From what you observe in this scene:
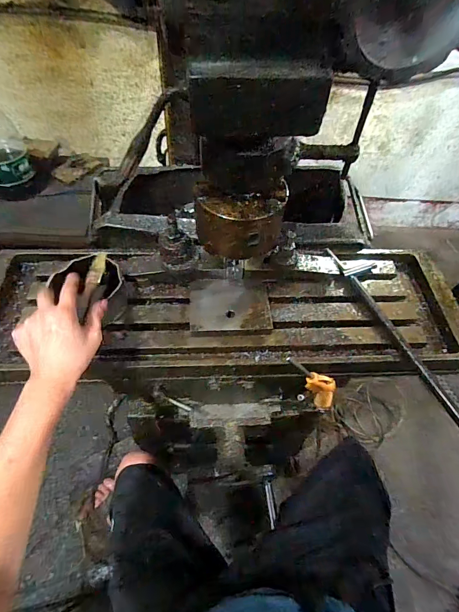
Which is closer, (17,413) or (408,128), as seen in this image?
(17,413)

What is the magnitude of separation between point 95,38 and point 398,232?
174.1 cm

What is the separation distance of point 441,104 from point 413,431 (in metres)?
1.360

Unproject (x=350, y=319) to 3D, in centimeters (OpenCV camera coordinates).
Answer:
(20.2, 2.3, 57.6)

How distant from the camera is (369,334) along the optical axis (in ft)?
1.847

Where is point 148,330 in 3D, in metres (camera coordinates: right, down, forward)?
(-0.125, 0.038, 0.535)

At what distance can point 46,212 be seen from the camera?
1.446m

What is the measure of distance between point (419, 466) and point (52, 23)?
2.078 m

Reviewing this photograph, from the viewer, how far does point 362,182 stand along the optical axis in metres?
1.776

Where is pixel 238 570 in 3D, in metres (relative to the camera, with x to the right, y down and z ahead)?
(0.014, 0.421, 0.549)

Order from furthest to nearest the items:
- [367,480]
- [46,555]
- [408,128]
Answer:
[408,128]
[46,555]
[367,480]

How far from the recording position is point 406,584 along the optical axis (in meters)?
1.091

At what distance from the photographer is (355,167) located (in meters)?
1.692

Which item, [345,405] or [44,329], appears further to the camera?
[345,405]

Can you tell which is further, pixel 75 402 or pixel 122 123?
pixel 122 123

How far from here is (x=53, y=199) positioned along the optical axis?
4.726 ft

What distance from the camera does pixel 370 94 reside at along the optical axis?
1.150 ft

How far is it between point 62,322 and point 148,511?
0.383 metres

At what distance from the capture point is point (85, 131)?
157.7cm

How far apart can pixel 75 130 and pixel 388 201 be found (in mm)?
1648

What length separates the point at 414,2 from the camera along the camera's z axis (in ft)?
0.770

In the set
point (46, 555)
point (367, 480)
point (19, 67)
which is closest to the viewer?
point (367, 480)

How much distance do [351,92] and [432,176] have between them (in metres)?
0.697
